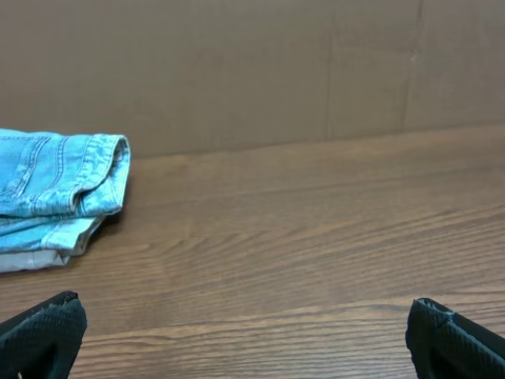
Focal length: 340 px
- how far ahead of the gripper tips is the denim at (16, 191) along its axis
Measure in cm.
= 28.1
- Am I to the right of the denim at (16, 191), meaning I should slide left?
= Yes
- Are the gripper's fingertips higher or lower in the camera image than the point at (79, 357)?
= Higher
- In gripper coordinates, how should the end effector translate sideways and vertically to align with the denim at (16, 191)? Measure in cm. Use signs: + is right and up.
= (-26.8, -10.1)
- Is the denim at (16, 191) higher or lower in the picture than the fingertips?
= Higher
